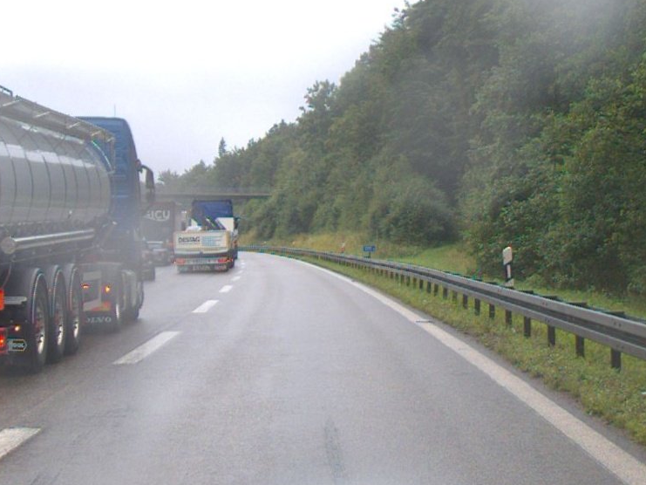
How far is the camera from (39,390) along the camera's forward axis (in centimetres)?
1442

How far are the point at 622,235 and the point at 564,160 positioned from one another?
7942 millimetres

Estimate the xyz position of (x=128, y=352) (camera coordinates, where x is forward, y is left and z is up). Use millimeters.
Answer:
(19039, 2628, -1421)

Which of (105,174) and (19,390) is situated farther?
(105,174)

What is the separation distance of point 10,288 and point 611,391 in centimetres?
615

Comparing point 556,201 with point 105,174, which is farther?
point 556,201

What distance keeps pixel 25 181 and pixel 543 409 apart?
277 inches

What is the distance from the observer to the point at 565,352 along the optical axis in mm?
17559

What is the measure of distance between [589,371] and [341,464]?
557 cm

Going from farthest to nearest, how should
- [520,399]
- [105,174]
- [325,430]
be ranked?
[105,174]
[520,399]
[325,430]

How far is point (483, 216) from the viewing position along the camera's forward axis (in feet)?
182

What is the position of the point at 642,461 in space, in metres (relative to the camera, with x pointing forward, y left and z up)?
(9.51, -2.15, -1.41)

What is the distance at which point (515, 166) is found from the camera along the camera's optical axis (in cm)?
4946

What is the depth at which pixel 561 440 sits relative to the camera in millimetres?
10591

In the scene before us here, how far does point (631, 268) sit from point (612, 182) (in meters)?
3.89

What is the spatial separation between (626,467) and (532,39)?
138ft

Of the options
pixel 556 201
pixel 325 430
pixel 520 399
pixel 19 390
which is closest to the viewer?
pixel 325 430

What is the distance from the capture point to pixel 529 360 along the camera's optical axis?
16429 mm

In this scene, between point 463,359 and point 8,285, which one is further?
point 463,359

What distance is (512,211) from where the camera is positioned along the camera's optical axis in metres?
46.8

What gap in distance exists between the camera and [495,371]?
16085 mm

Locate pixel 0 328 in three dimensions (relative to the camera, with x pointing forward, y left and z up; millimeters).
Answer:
(14356, 3280, -837)

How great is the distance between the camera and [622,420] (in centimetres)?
1135
